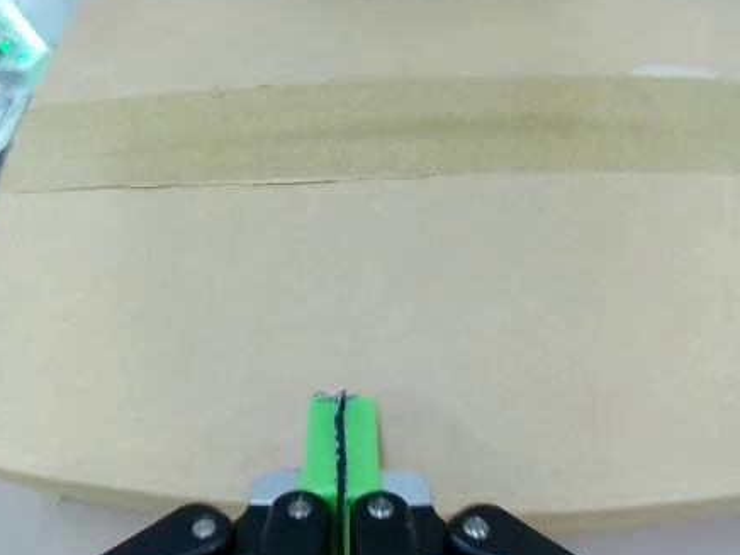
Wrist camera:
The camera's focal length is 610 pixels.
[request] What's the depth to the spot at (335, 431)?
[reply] 12.9 cm
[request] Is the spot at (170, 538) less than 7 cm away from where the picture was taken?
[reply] no
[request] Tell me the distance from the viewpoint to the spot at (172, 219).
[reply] 19.1 cm
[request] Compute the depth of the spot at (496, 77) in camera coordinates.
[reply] 20.6 cm
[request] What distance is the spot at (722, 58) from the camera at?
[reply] 20.3 cm
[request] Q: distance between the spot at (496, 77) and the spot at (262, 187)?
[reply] 9.0 cm
